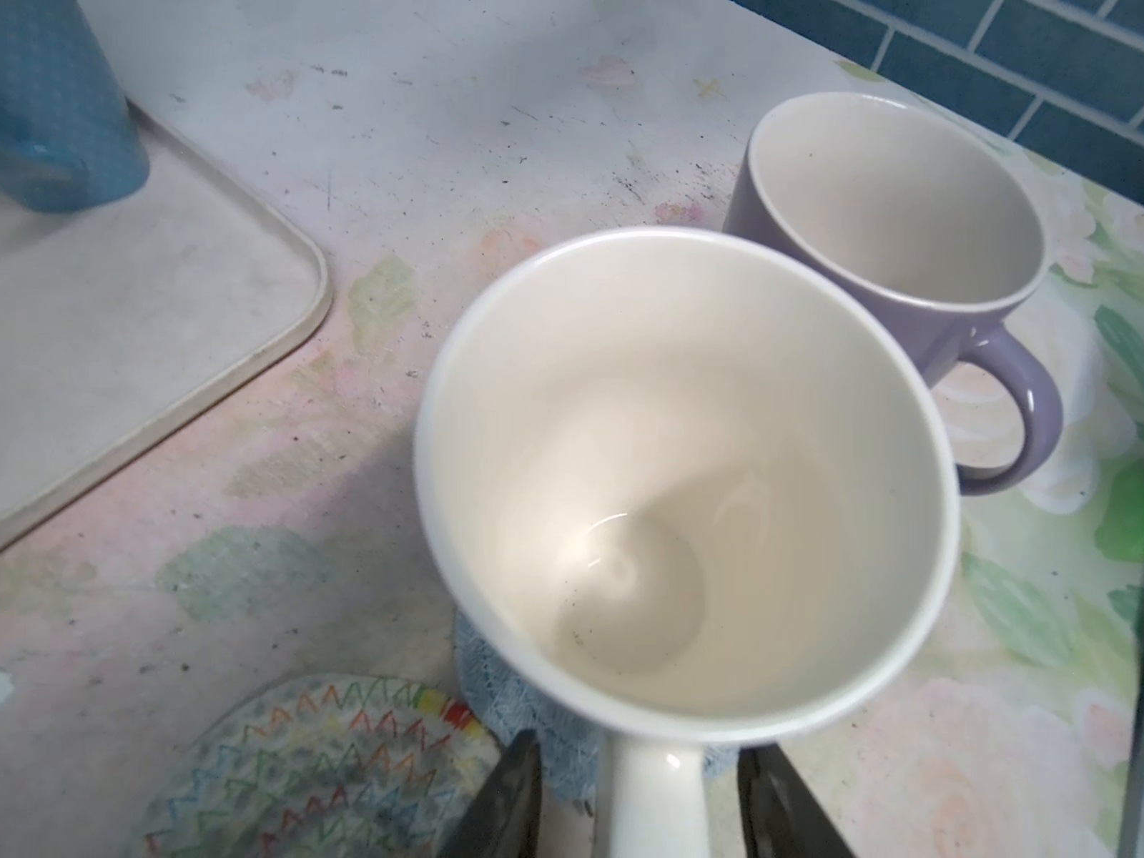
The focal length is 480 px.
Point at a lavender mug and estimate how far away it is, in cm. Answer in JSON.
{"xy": [873, 191], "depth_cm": 16.5}
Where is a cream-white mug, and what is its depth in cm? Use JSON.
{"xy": [596, 546], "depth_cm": 16.5}
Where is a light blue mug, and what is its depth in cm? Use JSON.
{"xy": [63, 150], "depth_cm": 19.5}
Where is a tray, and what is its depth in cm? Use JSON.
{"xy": [139, 302], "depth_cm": 19.4}
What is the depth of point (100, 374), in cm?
17.9
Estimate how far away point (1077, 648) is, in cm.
18.3
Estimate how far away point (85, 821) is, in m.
0.127
